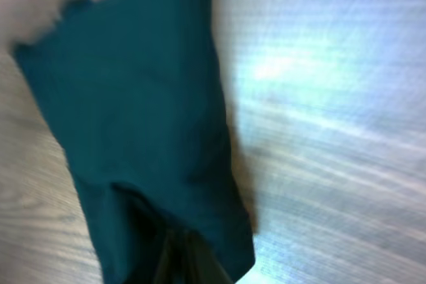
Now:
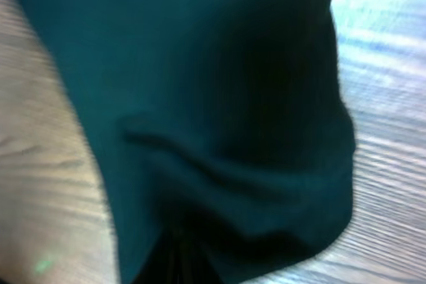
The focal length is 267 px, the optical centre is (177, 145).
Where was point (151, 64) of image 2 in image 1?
[132, 152]
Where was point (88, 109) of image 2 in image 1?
[86, 178]
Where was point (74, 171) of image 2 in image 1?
[70, 224]
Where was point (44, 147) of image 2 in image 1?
[48, 203]
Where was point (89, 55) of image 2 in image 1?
[91, 142]
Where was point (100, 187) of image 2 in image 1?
[89, 237]
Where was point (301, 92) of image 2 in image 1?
[227, 179]
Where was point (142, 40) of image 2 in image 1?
[128, 137]
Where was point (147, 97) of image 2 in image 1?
[128, 174]
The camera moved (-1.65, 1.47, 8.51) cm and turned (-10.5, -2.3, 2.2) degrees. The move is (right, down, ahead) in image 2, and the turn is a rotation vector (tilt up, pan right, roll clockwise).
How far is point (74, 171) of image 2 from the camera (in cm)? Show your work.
Match in image 1: (70, 224)
Lens distortion: small
Corrected for the turn = (70, 224) rotated by (10.5, 2.3, -2.2) degrees = (88, 176)
Disparity in x = 88 - 74 = 14 px
Pixels from centre = 88 - 177 = -89 px
Depth = (focal length × move right - pixels from centre × move ahead) / disparity = (267 × (-1.65) - (-89) × 8.51) / 14 = (-440.55 - (-757.39)) / 14 = 316.84 / 14 = 22.6 cm
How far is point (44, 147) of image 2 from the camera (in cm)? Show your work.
Match in image 1: (48, 203)
Lens distortion: small
Corrected for the turn = (48, 203) rotated by (10.5, 2.3, -2.2) degrees = (65, 157)
Disparity in x = 65 - 44 = 21 px
Pixels from centre = 65 - 177 = -112 px
Depth = (focal length × move right - pixels from centre × move ahead) / disparity = (267 × (-1.65) - (-112) × 8.51) / 21 = (-440.55 - (-953.12)) / 21 = 512.57 / 21 = 24.4 cm
